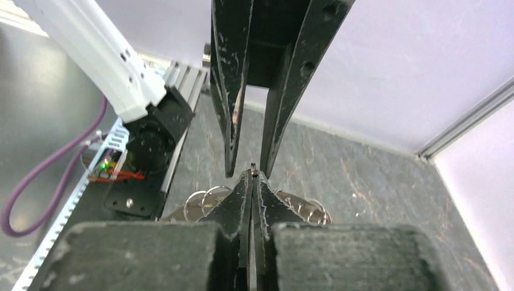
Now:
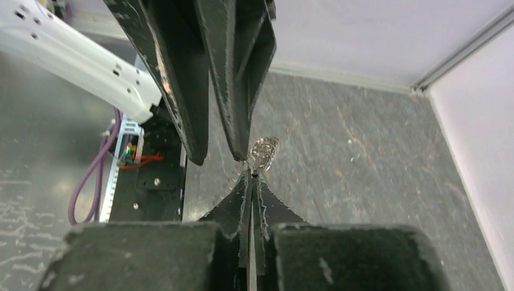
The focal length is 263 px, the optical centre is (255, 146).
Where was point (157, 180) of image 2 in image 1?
[131, 201]
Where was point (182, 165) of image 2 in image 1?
[164, 190]
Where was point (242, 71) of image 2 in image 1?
moved
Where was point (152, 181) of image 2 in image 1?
[124, 202]
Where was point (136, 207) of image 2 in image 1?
hidden
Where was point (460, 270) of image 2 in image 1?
out of view
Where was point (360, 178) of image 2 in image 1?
hidden
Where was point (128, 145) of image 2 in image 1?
[108, 158]
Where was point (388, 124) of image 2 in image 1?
[394, 184]
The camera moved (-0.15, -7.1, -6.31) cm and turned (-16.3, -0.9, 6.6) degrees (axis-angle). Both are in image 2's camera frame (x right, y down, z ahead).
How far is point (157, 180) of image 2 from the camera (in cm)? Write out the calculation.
Same point in image 1: (131, 201)
Lens distortion: small
With the camera's turn undone = (131, 201) rotated by (16.3, 0.9, -6.6) degrees = (142, 139)
Parallax in y = 139 - 180 = -41 px
Pixels from centre = 139 - 146 = -7 px
Depth = (focal length * move down - pixels from centre * move ahead) / parallax = (263 * (-7.1) - (-7) * (-6.31)) / (-41) = (-1867.3 - 44.17) / (-41) = -1911.47 / (-41) = 46.6 cm
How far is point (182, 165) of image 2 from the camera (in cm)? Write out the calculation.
Same point in image 1: (164, 190)
Lens distortion: small
With the camera's turn undone = (164, 190) rotated by (16.3, 0.9, -6.6) degrees = (171, 125)
Parallax in y = 125 - 165 = -40 px
Pixels from centre = 125 - 146 = -21 px
Depth = (focal length * move down - pixels from centre * move ahead) / parallax = (263 * (-7.1) - (-21) * (-6.31)) / (-40) = (-1867.3 - 132.51) / (-40) = -1999.81 / (-40) = 50.0 cm
